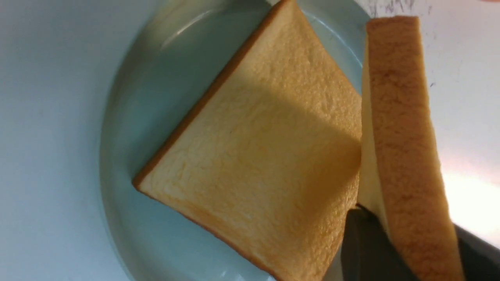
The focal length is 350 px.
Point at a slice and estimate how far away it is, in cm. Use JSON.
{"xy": [252, 169], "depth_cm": 15.9}
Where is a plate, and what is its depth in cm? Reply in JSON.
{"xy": [197, 30], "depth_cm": 17.0}
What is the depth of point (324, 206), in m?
0.181
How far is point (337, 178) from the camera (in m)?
0.184
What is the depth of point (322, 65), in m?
0.175
